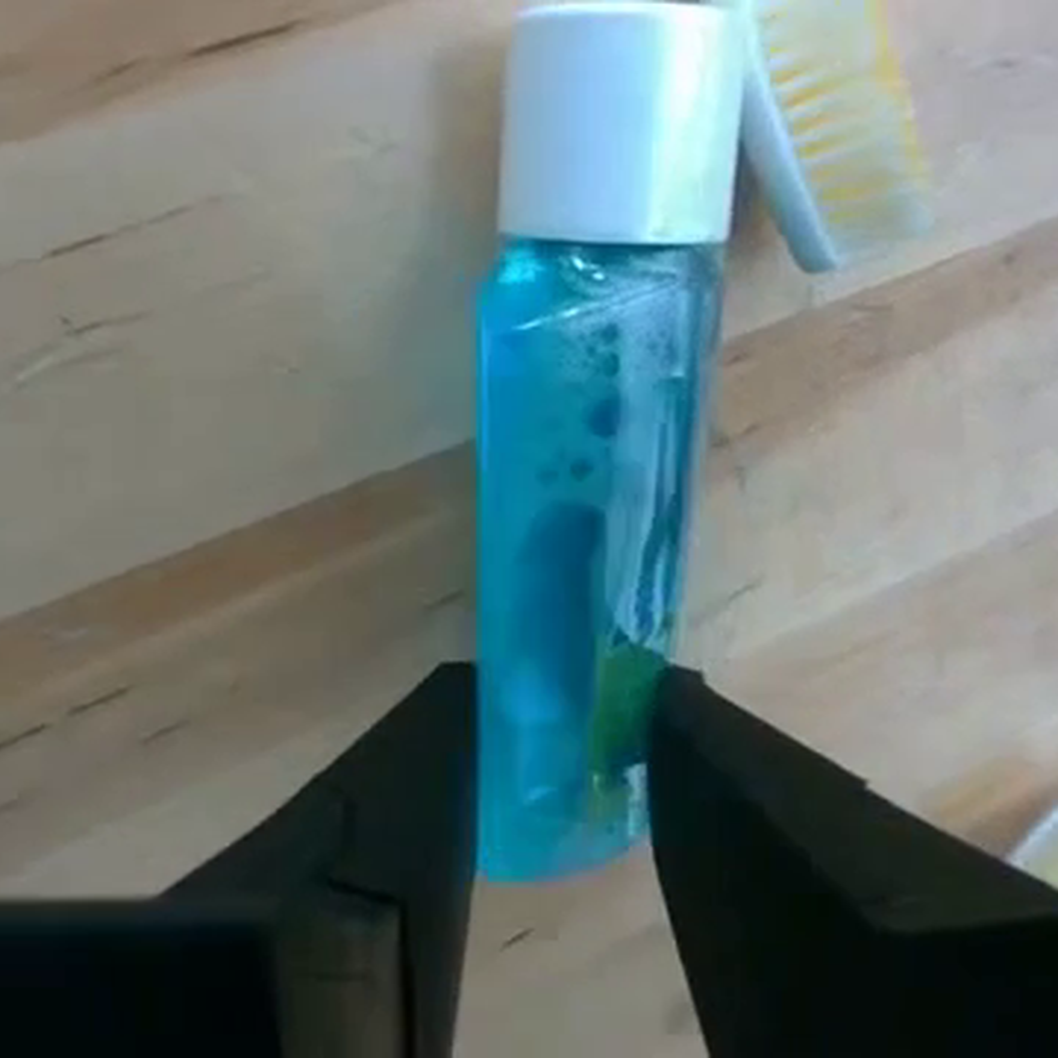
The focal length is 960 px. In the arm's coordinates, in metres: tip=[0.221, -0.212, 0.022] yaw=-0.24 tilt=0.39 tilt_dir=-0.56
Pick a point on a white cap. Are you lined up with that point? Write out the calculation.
White cap: pixel (624, 89)
Where the gripper would land: (560, 703)
Error right in the image ≈ 0.003 m
Error up in the image ≈ 0.065 m
Image right, in the arm's axes = (cos(yaw), sin(yaw)) = (cos(-0.24), sin(-0.24)) = (0.971, -0.238)
Image up, in the arm's axes = (-sin(yaw), cos(yaw)) = (0.238, 0.971)
Move = error right × image right + error up × image up = 0.003 × (0.971, -0.238) + 0.065 × (0.238, 0.971) = (0.018, 0.062) m
New position = tip + move = (0.221, -0.212) + (0.018, 0.062) = (0.239, -0.150) m
Distance to move = √(0.018² + 0.062²) = 0.065 m
Lined up (within 0.02 m)? 0.065 ≥ 0.02, so no
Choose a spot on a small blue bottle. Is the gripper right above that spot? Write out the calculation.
Small blue bottle: pixel (598, 310)
Where the gripper would land: (560, 703)
Error right in the image ≈ 0.000 m
Error up in the image ≈ 0.046 m
Image right, in the arm's axes = (cos(yaw), sin(yaw)) = (cos(-0.24), sin(-0.24)) = (0.971, -0.238)
Image up, in the arm's axes = (-sin(yaw), cos(yaw)) = (0.238, 0.971)
Move = error right × image right + error up × image up = 0.000 × (0.971, -0.238) + 0.046 × (0.238, 0.971) = (0.011, 0.045) m
New position = tip + move = (0.221, -0.212) + (0.011, 0.045) = (0.232, -0.167) m
Distance to move = √(0.011² + 0.045²) = 0.046 m
Lined up (within 0.02 m)? 0.046 ≥ 0.02, so no
